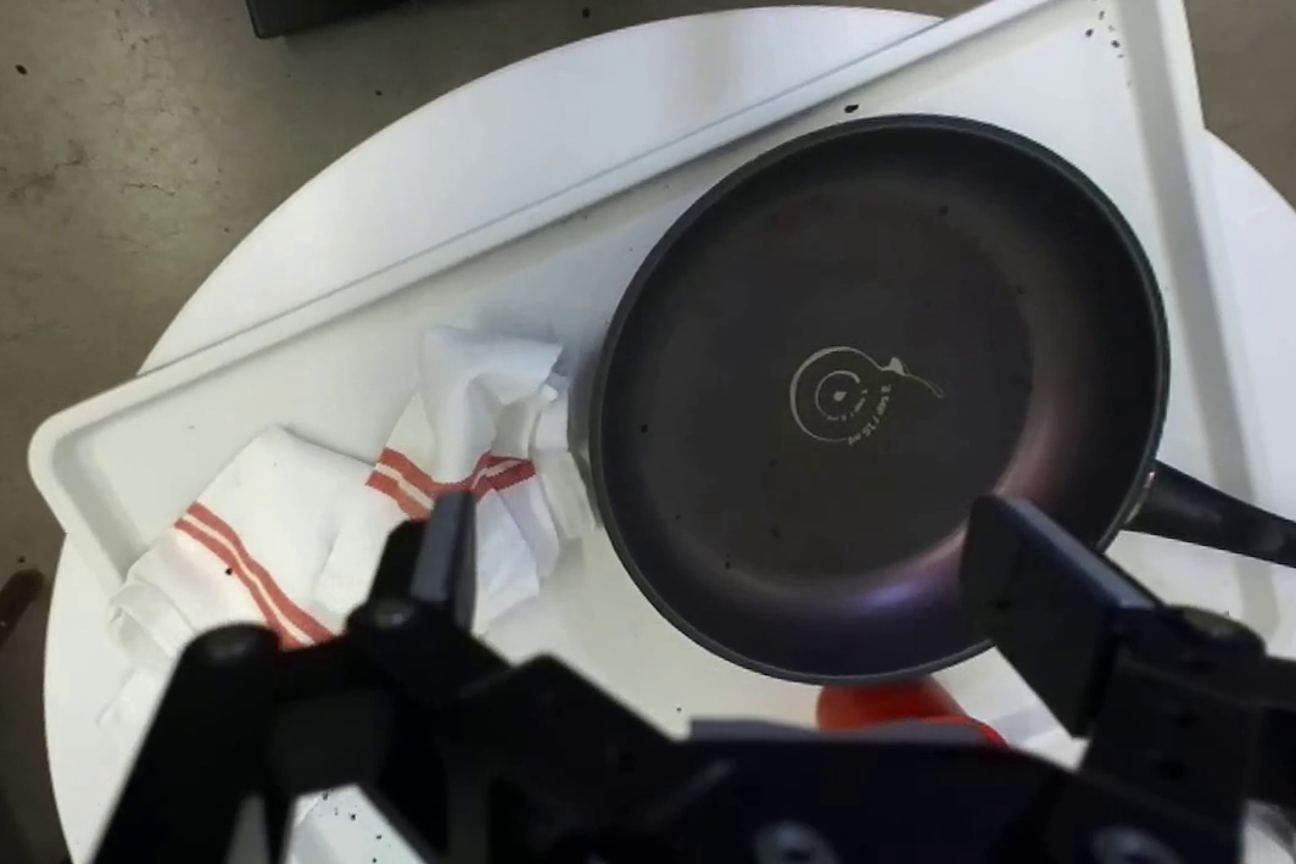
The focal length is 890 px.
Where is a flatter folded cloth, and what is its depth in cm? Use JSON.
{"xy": [279, 522], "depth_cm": 50.9}
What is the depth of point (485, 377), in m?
0.446
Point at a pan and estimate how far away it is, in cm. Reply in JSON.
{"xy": [862, 339], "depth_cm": 51.5}
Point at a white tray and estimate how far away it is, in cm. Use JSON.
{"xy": [497, 272], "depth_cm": 50.2}
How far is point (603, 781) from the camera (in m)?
0.081
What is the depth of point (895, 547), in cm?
55.2
